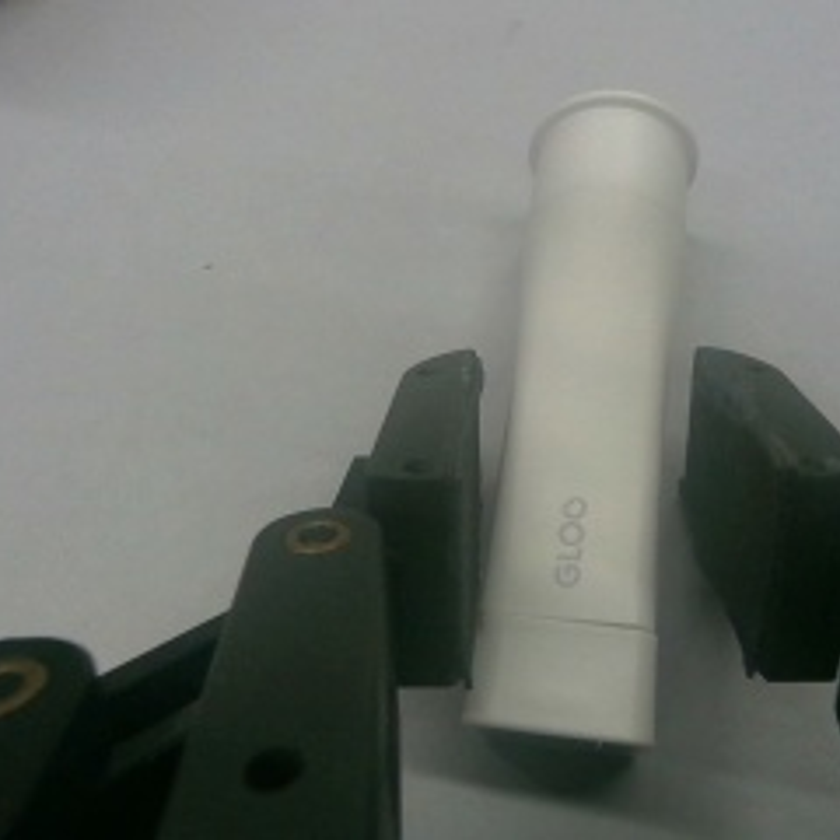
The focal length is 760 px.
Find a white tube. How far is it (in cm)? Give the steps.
Location: (565, 645)
Edges: (513, 411), (660, 422)
Size in pixels = sqrt((660 - 513)**2 + (422 - 411)**2) = 147 px
True size ~ 1.7 cm
Distance = focal length * true size / size in pixels = 760 * 1.7 / 147 = 8.8 cm
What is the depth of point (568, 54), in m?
0.155
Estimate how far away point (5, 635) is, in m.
0.099
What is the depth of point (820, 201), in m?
0.136
